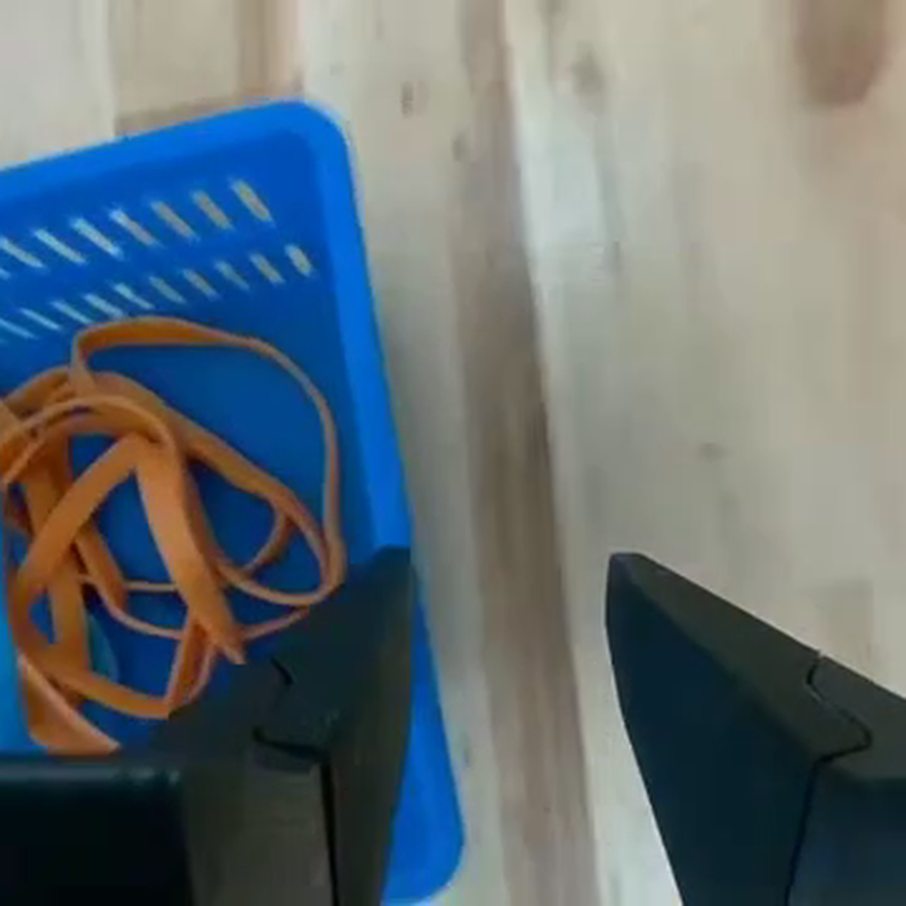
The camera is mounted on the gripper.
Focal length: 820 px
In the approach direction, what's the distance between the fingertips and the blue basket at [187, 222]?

4.5 cm or so.

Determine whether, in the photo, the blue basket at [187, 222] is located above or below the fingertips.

In the photo, the blue basket at [187, 222] is above the fingertips.

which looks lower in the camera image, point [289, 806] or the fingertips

In the camera image, point [289, 806] appears lower than the fingertips.

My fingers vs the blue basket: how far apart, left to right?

Estimate: 5.2 cm to the left.

